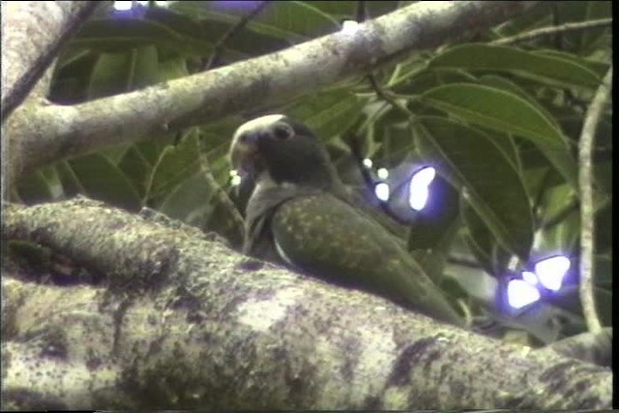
[request] the depth at the slender twig at column 588, row 199? (in mm) Answer in JSON.
[reply] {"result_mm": 992}
[request] The point at column 232, row 214 is how far from the camera? (in mm) Answer in JSON.
[reply] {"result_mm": 976}
[request] Quick one: depth of the point at column 2, row 108? (in mm) Answer in JSON.
[reply] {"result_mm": 931}
[request] What's the depth of the green leaf at column 516, row 65 in this frame? (in mm) Answer in JSON.
[reply] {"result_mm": 1014}
[request] I want to know how far the parrot at column 321, row 219 is from the green leaf at column 516, row 65. (in mm) Answer in JSON.
[reply] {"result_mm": 158}
[request] is the parrot at column 321, row 219 further away than 430 mm from cam
Answer in JSON.
[reply] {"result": true}
[request] Give the depth of the point at column 162, row 214 relative to the camera. (in mm) Answer in JSON.
[reply] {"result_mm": 954}
